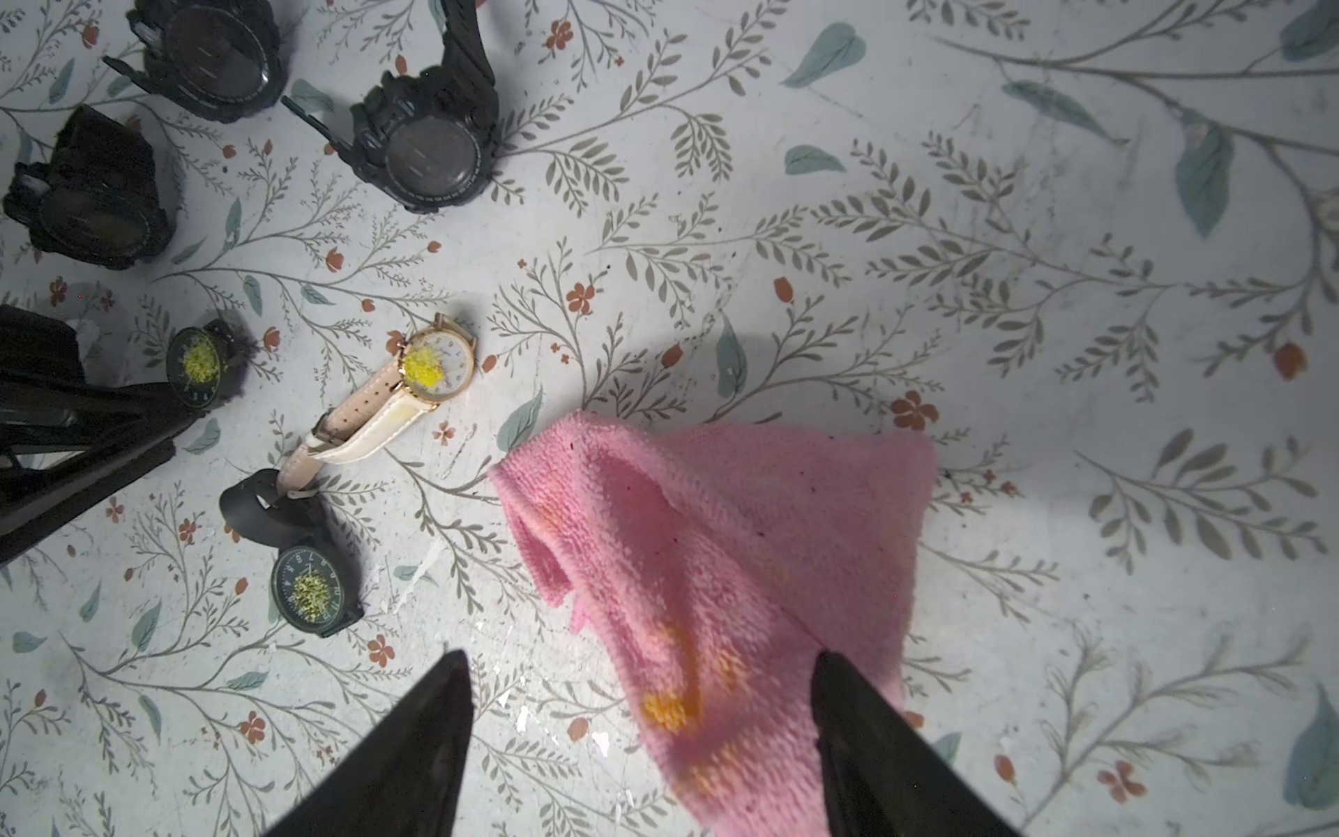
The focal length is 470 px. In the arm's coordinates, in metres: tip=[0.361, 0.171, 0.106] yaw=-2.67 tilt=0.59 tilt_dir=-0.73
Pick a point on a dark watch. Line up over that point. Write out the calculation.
Dark watch: at (420, 149)
Where the gripper would land: (679, 624)
Gap right in the image ≈ -0.111 m
Gap up in the image ≈ 0.157 m
Image right, in the arm's axes = (cos(yaw), sin(yaw)) = (cos(-2.67), sin(-2.67)) = (-0.891, -0.454)
Image up, in the arm's axes = (-sin(yaw), cos(yaw)) = (0.454, -0.891)
Move = gap right · image right + gap up · image up = -0.111 · (-0.891, -0.454) + 0.157 · (0.454, -0.891) = (0.170, -0.089) m
Goal = tip + move = (0.361, 0.171) + (0.170, -0.089) = (0.531, 0.082) m
Distance to move = √(0.170² + (-0.089)²) = 0.192 m
Lined up already (within 0.02 m)? 0.192 ≥ 0.02, so no
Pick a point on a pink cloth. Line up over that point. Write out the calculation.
Pink cloth: at (690, 524)
Where the gripper would land: (679, 624)
Gap right in the image ≈ 0.001 m
Gap up in the image ≈ 0.023 m
Image right, in the arm's axes = (cos(yaw), sin(yaw)) = (cos(-2.67), sin(-2.67)) = (-0.891, -0.454)
Image up, in the arm's axes = (-sin(yaw), cos(yaw)) = (0.454, -0.891)
Move = gap right · image right + gap up · image up = 0.001 · (-0.891, -0.454) + 0.023 · (0.454, -0.891) = (0.010, -0.021) m
Goal = tip + move = (0.361, 0.171) + (0.010, -0.021) = (0.371, 0.150) m
Distance to move = √(0.010² + (-0.021)²) = 0.023 m
Lined up already (within 0.02 m)? 0.023 ≥ 0.02, so no
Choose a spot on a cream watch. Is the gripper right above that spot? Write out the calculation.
Cream watch: at (429, 373)
Where the gripper would land: (679, 624)
Gap right in the image ≈ -0.116 m
Gap up in the image ≈ 0.074 m
Image right, in the arm's axes = (cos(yaw), sin(yaw)) = (cos(-2.67), sin(-2.67)) = (-0.891, -0.454)
Image up, in the arm's axes = (-sin(yaw), cos(yaw)) = (0.454, -0.891)
Move = gap right · image right + gap up · image up = -0.116 · (-0.891, -0.454) + 0.074 · (0.454, -0.891) = (0.137, -0.013) m
Goal = tip + move = (0.361, 0.171) + (0.137, -0.013) = (0.498, 0.158) m
Distance to move = √(0.137² + (-0.013)²) = 0.138 m
Lined up (within 0.02 m)? 0.138 ≥ 0.02, so no
